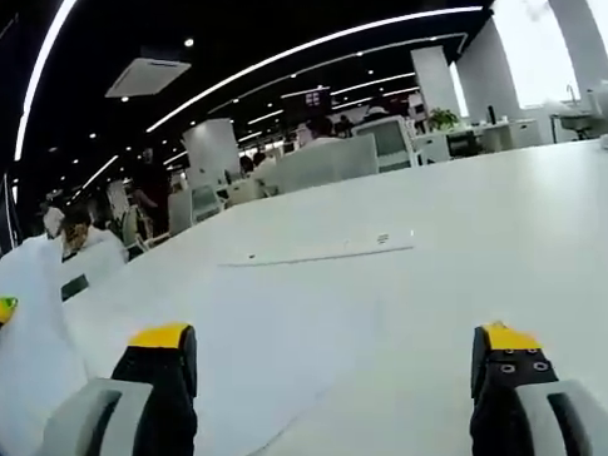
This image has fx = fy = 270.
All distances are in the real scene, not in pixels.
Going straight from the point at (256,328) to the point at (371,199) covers 42 centimeters.
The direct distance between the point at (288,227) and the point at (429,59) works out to 565 centimeters.
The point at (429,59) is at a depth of 419 centimeters.
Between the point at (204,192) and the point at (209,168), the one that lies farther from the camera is the point at (209,168).
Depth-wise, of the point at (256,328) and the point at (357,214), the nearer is the point at (256,328).
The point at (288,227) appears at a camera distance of 54 centimeters.
